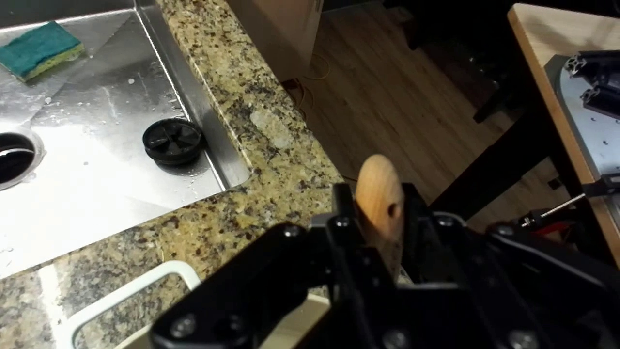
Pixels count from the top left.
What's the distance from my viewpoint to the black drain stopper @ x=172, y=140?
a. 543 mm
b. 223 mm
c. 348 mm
a

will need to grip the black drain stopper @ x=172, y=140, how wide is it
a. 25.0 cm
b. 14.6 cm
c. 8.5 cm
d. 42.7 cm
c

